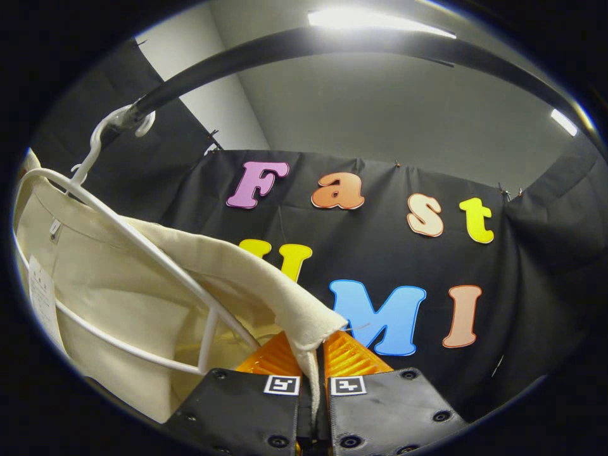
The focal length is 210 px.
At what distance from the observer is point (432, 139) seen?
156.8 cm

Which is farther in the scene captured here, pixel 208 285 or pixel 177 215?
pixel 177 215

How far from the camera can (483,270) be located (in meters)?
0.531

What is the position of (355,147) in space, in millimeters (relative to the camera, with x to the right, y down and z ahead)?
(566, -1023, 2059)

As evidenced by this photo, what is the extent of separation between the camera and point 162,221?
32.98 inches

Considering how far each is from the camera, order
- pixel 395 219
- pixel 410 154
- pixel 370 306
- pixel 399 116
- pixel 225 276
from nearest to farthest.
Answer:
pixel 225 276 < pixel 370 306 < pixel 395 219 < pixel 399 116 < pixel 410 154

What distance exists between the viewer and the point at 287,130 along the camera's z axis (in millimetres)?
2110

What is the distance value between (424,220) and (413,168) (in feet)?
1.099

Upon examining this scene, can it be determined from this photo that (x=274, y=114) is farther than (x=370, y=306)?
Yes

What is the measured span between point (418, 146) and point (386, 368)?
226.8cm

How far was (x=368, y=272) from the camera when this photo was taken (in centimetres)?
60.3

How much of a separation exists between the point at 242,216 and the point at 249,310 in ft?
2.238

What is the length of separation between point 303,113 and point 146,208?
1.801 m

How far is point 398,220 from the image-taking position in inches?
27.26

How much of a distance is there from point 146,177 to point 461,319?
147.9 centimetres

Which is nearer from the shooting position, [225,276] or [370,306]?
[225,276]

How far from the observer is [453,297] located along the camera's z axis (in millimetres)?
512

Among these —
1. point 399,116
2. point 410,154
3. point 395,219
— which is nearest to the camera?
point 395,219

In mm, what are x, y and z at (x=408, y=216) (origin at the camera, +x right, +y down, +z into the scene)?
(396, -50, 695)

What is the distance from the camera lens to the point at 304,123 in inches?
76.60

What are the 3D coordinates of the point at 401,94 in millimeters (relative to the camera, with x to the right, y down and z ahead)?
(833, -1355, 1253)

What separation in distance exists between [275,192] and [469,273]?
0.852 m

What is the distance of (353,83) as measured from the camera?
1319 mm
